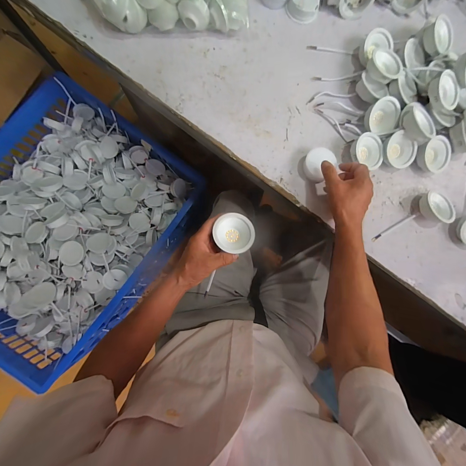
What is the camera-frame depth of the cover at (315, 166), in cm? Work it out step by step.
Edge pixels: (305, 176), (331, 151)
Actual size parallel to the image plane ≈ 7.1 cm
Apparent size = sqrt((331 - 305)^2 + (176 - 151)^2) = 36 px
Focal length ≈ 230 px
Distance from the camera = focal length * actual size / apparent size = 230 * 7.1 / 36 = 45.4 cm
